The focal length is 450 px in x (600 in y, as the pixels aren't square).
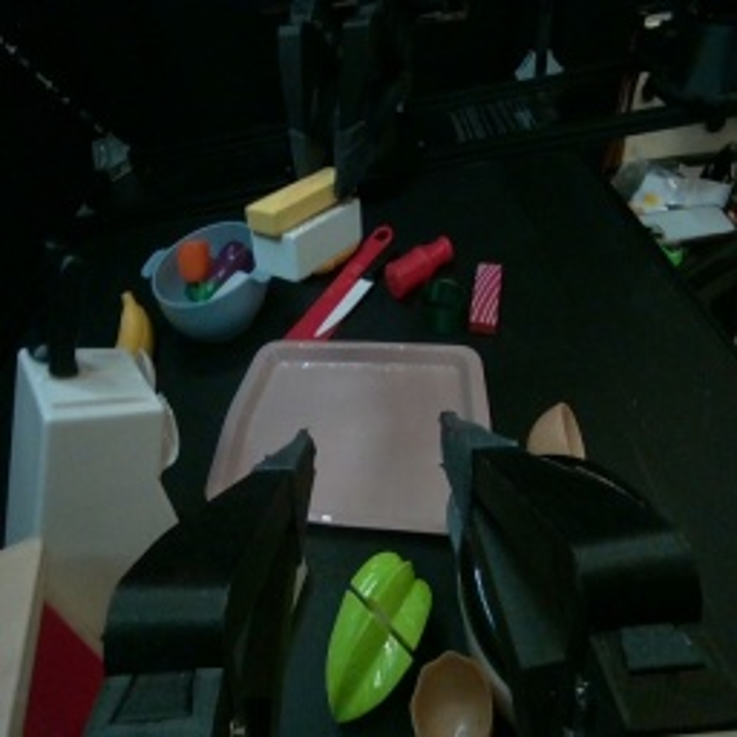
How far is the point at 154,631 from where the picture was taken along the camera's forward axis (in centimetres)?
6.9

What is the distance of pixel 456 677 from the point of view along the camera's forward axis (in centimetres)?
27.0

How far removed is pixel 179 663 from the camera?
0.069 meters

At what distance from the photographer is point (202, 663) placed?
0.069 m

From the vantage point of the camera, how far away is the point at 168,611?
0.069m

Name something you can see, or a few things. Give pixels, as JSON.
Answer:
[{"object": "desk", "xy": [574, 320]}]

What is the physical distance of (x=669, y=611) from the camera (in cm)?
7.1

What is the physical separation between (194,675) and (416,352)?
408 mm

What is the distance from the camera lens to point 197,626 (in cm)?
6.9

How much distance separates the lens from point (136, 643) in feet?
0.224

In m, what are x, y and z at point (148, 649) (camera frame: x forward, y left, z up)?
(0.068, 0.034, -0.032)

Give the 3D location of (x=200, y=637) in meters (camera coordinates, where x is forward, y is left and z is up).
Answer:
(0.069, 0.026, -0.031)
